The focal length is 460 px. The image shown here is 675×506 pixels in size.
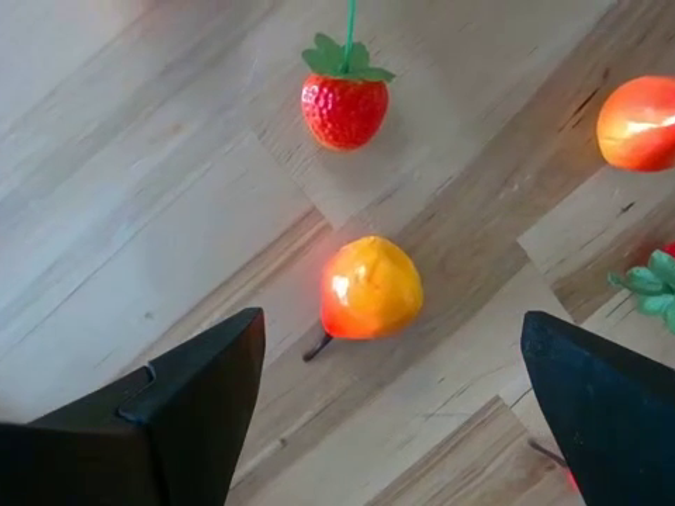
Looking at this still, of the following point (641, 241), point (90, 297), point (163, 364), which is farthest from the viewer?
point (641, 241)

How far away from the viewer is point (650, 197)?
166mm

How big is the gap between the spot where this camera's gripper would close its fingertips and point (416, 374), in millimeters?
64

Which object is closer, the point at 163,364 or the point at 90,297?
the point at 163,364

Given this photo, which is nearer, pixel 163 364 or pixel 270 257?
pixel 163 364

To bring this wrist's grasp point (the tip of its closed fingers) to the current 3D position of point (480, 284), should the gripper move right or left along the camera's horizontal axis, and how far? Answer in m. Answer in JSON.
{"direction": "right", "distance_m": 0.039}

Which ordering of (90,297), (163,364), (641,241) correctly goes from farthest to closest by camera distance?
1. (641,241)
2. (90,297)
3. (163,364)

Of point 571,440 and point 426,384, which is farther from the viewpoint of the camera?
point 426,384

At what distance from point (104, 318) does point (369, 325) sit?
87 millimetres

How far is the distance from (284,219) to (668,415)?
4.54 inches

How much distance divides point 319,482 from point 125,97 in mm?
148

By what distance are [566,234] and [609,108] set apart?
0.044 metres

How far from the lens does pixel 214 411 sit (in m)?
0.078

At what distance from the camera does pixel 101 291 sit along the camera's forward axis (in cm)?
14.8

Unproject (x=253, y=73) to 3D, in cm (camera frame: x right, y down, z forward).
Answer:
(-2.6, -5.6, 14.3)

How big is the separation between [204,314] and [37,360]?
0.055 m

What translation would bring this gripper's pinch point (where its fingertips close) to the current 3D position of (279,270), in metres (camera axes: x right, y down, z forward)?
(-0.033, -0.014, 0.045)

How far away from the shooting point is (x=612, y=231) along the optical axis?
0.545ft

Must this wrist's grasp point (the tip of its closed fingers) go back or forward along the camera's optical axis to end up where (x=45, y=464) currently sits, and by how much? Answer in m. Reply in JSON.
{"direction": "back", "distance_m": 0.067}

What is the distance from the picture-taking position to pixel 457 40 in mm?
148

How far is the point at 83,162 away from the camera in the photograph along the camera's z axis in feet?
0.463

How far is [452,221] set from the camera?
0.158 m

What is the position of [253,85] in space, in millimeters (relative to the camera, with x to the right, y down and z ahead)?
(-26, -52, 143)

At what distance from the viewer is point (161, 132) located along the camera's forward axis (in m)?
0.142

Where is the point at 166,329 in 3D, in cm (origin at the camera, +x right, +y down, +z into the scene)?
(-5.7, 2.6, 15.3)

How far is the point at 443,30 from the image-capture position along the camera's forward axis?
0.147 m

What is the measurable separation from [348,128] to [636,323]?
13.7 cm
